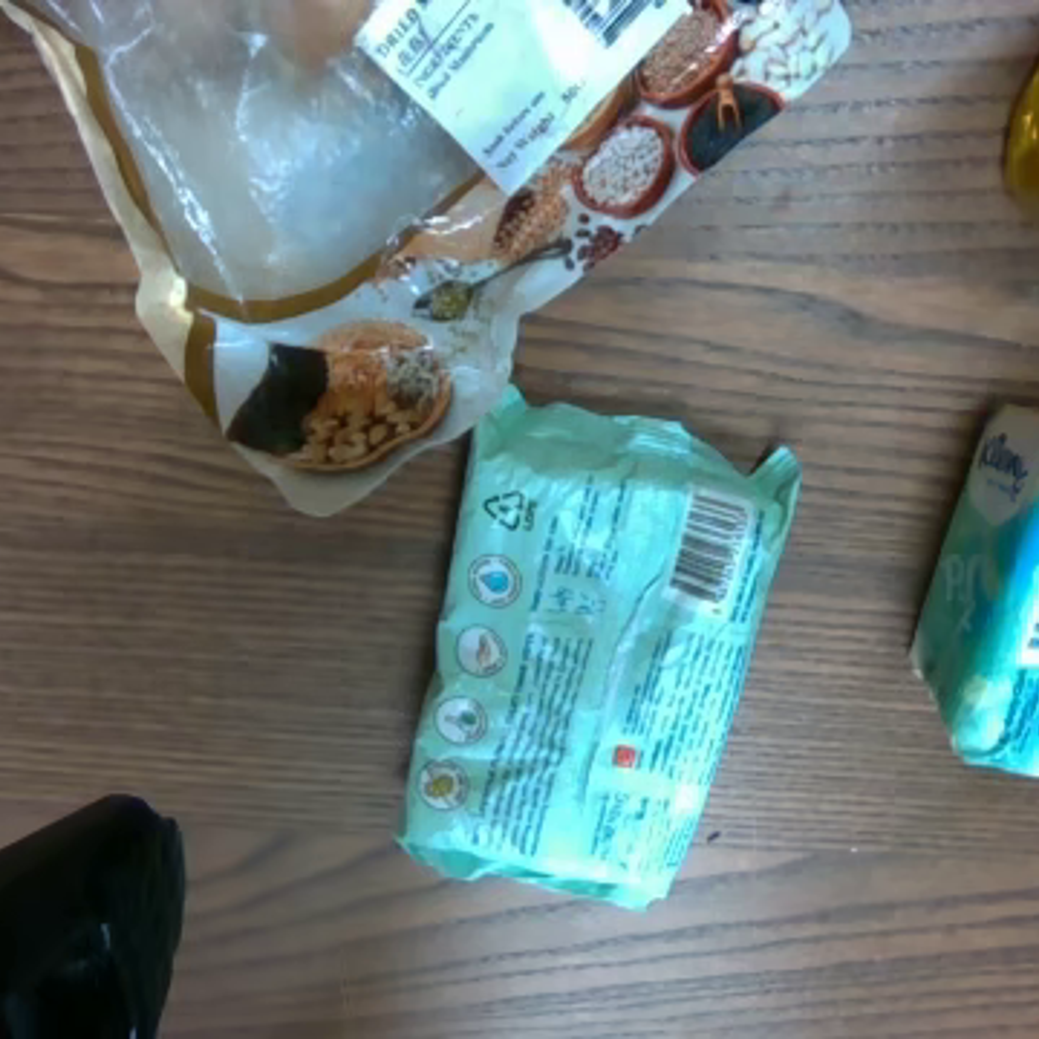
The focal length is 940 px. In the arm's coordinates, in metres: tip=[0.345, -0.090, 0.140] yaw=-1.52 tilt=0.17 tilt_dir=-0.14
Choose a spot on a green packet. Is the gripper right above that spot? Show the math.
Green packet: at (621, 535)
Going straight down, the gripper lands at: (600, 512)
Gap right in the picture ≈ 0.005 m
Gap up in the picture ≈ -0.005 m
Picture right, in the arm's axes = (cos(yaw), sin(yaw)) = (cos(-1.52), sin(-1.52)) = (0.051, -0.999)
Picture up, in the arm's axes = (-sin(yaw), cos(yaw)) = (0.999, 0.051)
Move = gap right * picture right + gap up * picture up = 0.005 * (0.051, -0.999) + (-0.005) * (0.999, 0.051) = (-0.005, -0.005) m
Goal = tip + move = (0.345, -0.090) + (-0.005, -0.005) = (0.340, -0.095) m
Length of the move = sqrt((-0.005)^2 + (-0.005)^2) = 0.007 m
Lined up (within 0.02 m)? 0.007 < 0.02, so yes
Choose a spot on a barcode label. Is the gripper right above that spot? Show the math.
Barcode label: at (717, 529)
Going straight down, the gripper lands at: (600, 512)
Gap right in the picture ≈ 0.027 m
Gap up in the picture ≈ -0.004 m
Picture right, in the arm's axes = (cos(yaw), sin(yaw)) = (cos(-1.52), sin(-1.52)) = (0.051, -0.999)
Picture up, in the arm's axes = (-sin(yaw), cos(yaw)) = (0.999, 0.051)
Move = gap right * picture right + gap up * picture up = 0.027 * (0.051, -0.999) + (-0.004) * (0.999, 0.051) = (-0.003, -0.027) m
Goal = tip + move = (0.345, -0.090) + (-0.003, -0.027) = (0.342, -0.117) m
Length of the move = sqrt((-0.003)^2 + (-0.027)^2) = 0.027 m
Lined up (within 0.02 m)? 0.027 >= 0.02, so no
